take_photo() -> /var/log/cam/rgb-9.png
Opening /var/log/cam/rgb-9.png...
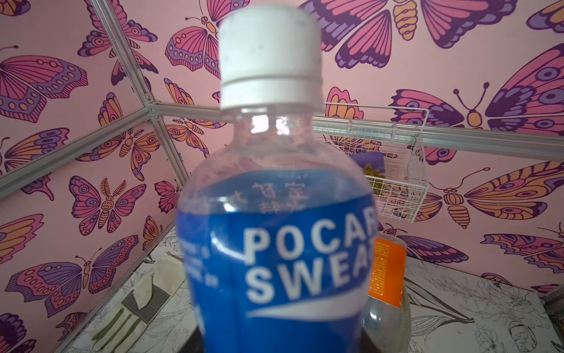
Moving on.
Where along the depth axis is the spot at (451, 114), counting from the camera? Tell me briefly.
That's 39cm.
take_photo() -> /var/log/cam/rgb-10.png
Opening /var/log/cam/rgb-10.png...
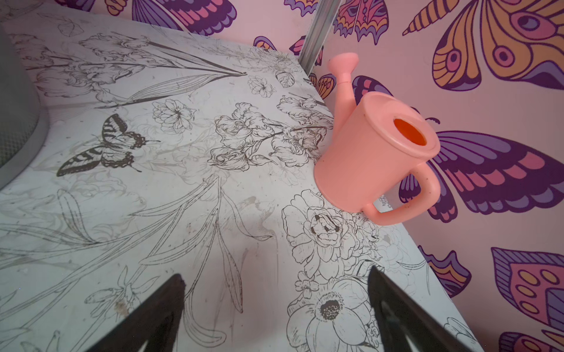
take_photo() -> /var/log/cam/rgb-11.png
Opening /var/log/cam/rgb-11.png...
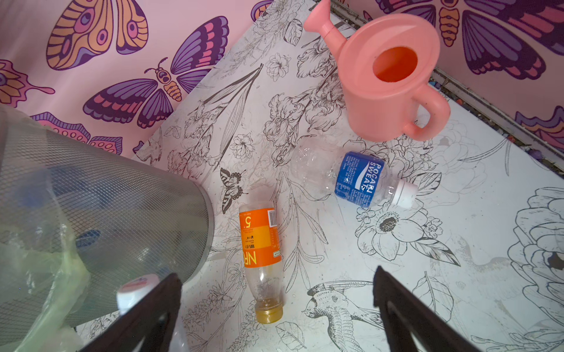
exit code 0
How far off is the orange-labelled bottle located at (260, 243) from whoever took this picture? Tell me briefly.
Looks like 29cm.
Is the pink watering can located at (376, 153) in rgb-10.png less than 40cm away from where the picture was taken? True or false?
true
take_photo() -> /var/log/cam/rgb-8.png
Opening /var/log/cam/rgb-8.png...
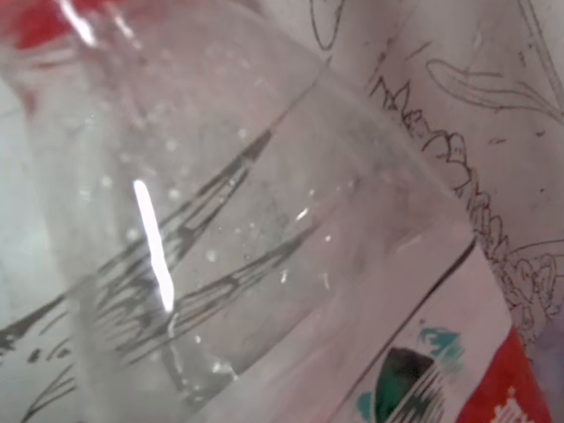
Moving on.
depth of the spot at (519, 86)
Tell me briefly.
It's 12cm away.
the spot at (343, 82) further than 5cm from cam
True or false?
true
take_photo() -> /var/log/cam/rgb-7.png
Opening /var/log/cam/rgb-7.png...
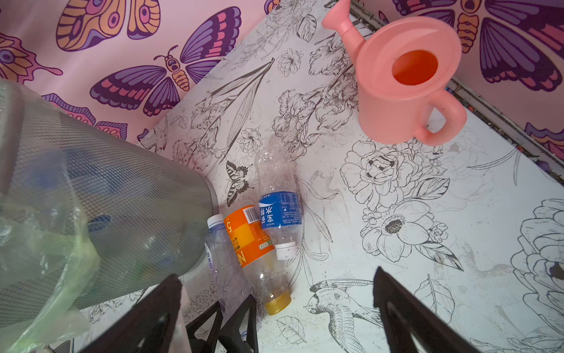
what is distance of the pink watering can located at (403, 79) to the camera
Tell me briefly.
Depth: 22cm.
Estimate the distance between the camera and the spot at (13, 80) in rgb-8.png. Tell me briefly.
9cm.
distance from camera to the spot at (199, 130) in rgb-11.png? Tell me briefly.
The spot at (199, 130) in rgb-11.png sits about 49cm away.
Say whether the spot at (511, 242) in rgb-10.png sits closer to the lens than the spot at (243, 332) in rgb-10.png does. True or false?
false
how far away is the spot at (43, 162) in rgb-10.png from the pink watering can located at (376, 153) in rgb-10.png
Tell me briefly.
roughly 33cm
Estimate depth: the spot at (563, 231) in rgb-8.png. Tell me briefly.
I'd say 13cm.
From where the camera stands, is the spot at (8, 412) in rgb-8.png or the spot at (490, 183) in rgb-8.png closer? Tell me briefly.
That's the spot at (8, 412) in rgb-8.png.
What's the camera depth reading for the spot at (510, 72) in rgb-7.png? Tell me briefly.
Looks like 25cm.
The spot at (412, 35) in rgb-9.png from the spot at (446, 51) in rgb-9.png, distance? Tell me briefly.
About 6cm, straight-line.
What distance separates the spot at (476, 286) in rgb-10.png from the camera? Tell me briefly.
The camera is 26cm from the spot at (476, 286) in rgb-10.png.
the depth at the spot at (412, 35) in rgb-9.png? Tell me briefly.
34cm from the camera.
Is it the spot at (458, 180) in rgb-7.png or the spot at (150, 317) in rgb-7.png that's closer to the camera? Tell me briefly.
Should be the spot at (150, 317) in rgb-7.png.
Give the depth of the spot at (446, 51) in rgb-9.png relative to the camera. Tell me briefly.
34cm or so.
